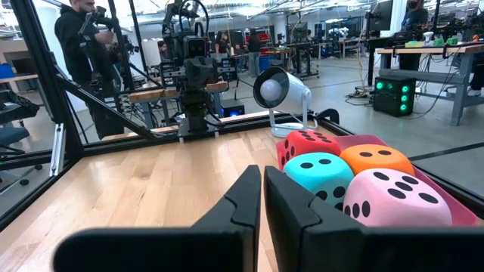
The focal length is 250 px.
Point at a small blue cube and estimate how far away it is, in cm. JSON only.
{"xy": [318, 170], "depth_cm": 32.2}
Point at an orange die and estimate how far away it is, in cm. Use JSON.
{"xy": [365, 157], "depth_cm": 34.0}
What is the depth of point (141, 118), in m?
2.042
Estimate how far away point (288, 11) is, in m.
5.054
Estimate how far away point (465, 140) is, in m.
2.307
